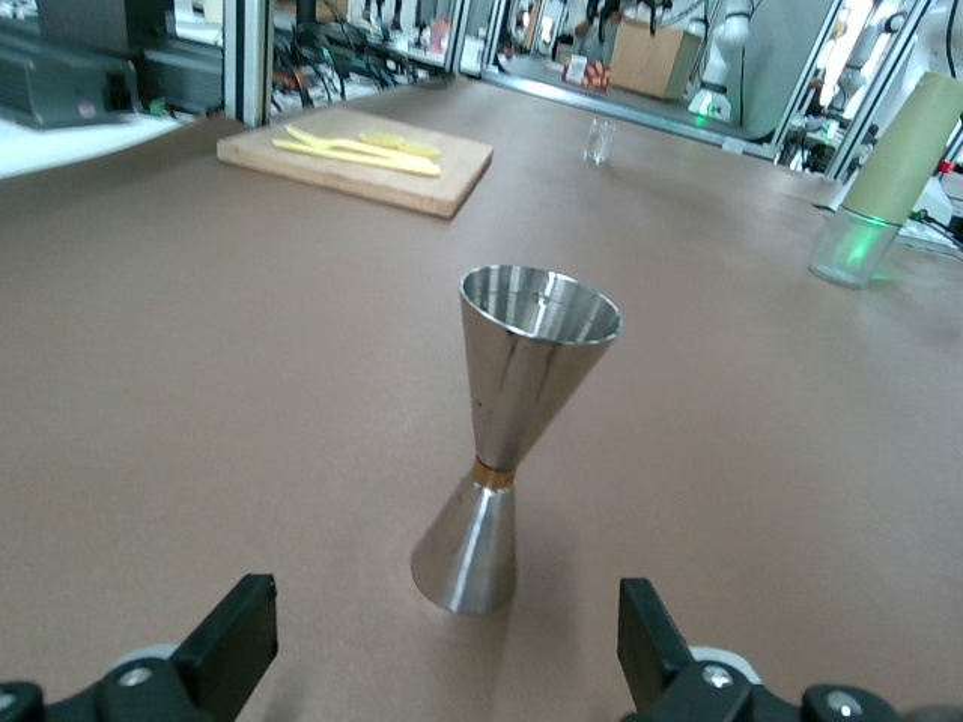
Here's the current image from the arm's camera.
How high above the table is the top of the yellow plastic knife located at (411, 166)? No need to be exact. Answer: 2 centimeters.
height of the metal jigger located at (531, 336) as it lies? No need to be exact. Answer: 11 centimeters.
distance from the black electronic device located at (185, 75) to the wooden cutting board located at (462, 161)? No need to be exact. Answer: 34 centimeters.
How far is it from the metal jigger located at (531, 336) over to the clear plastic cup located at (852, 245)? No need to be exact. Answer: 72 centimeters.
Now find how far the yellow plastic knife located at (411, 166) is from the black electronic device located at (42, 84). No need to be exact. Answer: 35 centimeters.
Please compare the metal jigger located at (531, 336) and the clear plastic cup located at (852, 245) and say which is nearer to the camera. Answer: The metal jigger.
